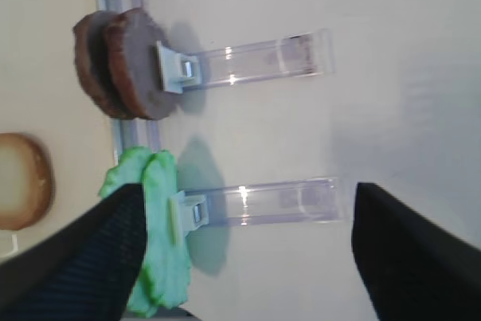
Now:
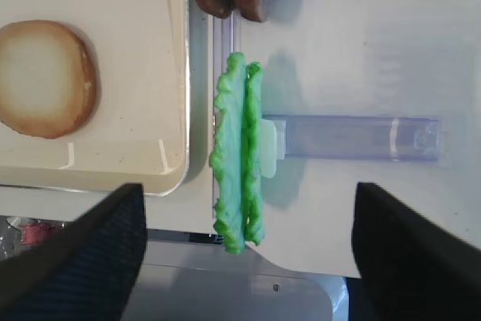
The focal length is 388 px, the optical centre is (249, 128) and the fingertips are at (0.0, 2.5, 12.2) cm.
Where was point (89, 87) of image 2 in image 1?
[43, 183]
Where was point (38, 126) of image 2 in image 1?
[4, 220]
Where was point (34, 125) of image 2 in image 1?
[1, 220]
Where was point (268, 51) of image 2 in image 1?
[185, 138]
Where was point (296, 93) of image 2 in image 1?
[213, 170]
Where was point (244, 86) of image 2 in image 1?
[140, 174]
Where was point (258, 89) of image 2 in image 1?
[157, 173]
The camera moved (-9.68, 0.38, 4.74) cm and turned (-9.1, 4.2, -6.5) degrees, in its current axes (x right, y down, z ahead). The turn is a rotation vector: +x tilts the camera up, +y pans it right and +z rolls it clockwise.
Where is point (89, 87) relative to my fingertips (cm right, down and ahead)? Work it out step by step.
Match in image 1: (43, 183)
Lens distortion: small
With the camera's turn undone = (43, 183) rotated by (9.1, -4.2, 6.5) degrees = (5, 96)
Disparity in x = 5 − 89 = -84 px
Pixels from centre = 5 − 249 = -244 px
Depth = (focal length × move right − pixels from centre × move ahead) ÷ disparity = (388 × (-9.68) − (-244) × 4.74) ÷ (-84) = (-3755.84 − (-1156.56)) ÷ (-84) = -2599.28 ÷ (-84) = 30.9 cm
Right of the camera = (x − centre x) × depth ÷ focal length = (89 − 249) × 30.9 ÷ 388 = -12.7 cm
Down from the camera = (y − centre y) × depth ÷ focal length = (87 − 128) × 30.9 ÷ 388 = -3.3 cm
Offset = (right, down, depth) − fingertips = (-12.7, -3.3, 30.9) − (0.0, 2.5, 12.2) = (-12.7, -5.8, 18.7) cm
Between the fingers? no
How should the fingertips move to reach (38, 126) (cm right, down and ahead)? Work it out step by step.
Match in image 1: (4, 220)
Lens distortion: small
With the camera's turn undone = (4, 220) rotated by (9.1, -4.2, 6.5) degrees = (-38, 129)
Disparity in x = -38 − 38 = -76 px
Pixels from centre = -38 − 249 = -287 px
Depth = (focal length × move right − pixels from centre × move ahead) ÷ disparity = (388 × (-9.68) − (-287) × 4.74) ÷ (-76) = (-3755.84 − (-1360.38)) ÷ (-76) = -2395.46 ÷ (-76) = 31.5 cm
Right of the camera ≈ -16.9 cm
Down from the camera ≈ -0.2 cm
Offset = (right, down, depth) − fingertips = (-16.9, -0.2, 31.5) − (0.0, 2.5, 12.2) = (-16.9, -2.7, 19.3) cm
Between the fingers? no
